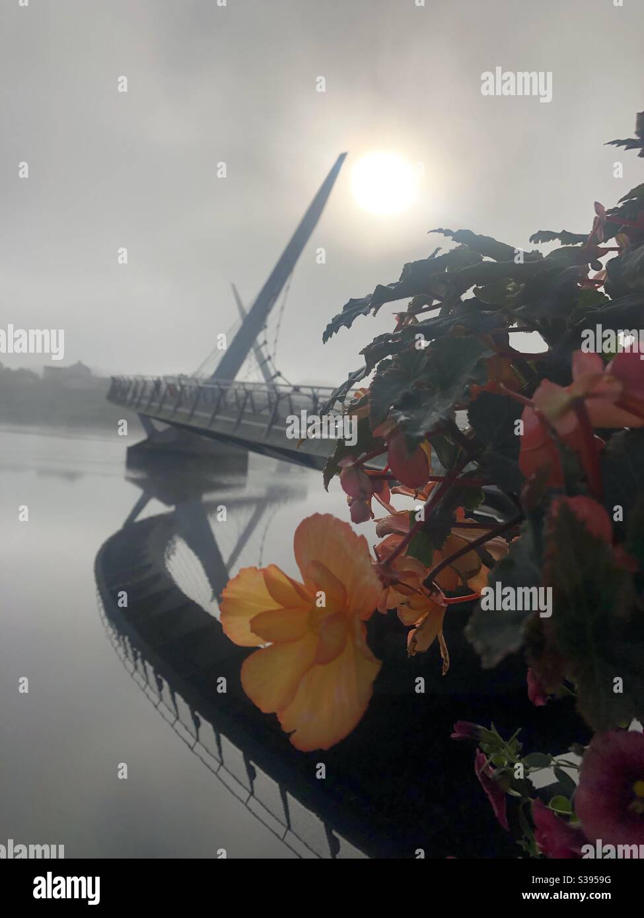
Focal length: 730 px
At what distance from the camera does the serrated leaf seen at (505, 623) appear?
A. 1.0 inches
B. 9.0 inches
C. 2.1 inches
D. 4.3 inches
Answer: B
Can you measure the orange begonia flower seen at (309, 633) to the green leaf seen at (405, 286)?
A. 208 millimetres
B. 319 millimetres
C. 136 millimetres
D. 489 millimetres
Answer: C
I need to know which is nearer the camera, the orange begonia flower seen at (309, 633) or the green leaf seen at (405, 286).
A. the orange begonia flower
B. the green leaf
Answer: A
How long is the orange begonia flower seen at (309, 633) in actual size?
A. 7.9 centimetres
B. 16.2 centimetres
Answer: A
